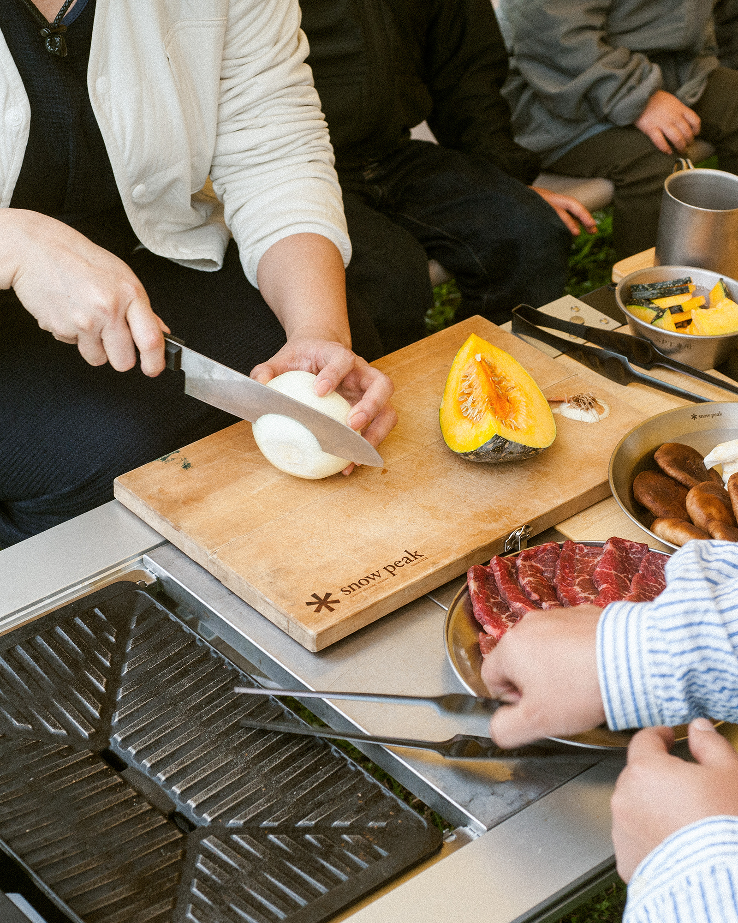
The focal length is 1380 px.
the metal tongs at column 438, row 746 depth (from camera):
1.052 m.
